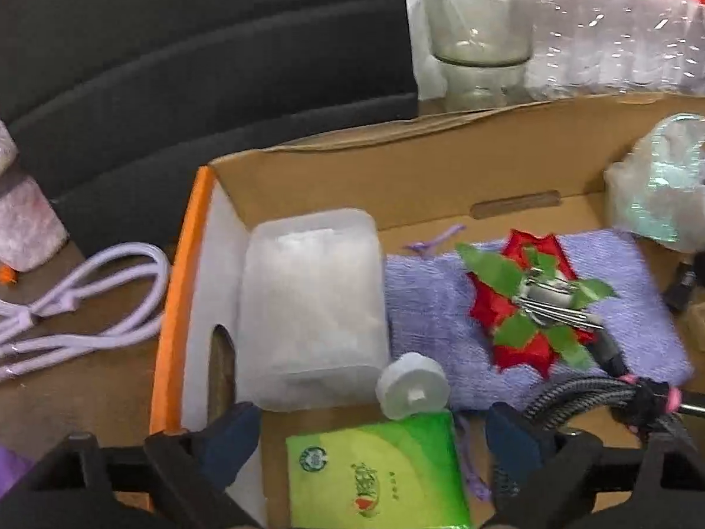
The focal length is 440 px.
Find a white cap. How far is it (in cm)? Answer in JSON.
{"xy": [412, 384], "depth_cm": 16.1}
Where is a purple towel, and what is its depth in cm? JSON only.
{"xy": [642, 284], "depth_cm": 19.8}
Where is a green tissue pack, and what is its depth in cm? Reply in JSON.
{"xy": [376, 479], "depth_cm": 15.1}
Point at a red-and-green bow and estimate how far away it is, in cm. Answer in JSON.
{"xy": [535, 301], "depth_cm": 17.0}
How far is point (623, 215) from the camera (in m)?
0.203
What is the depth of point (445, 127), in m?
0.205
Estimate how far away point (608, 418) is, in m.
0.165
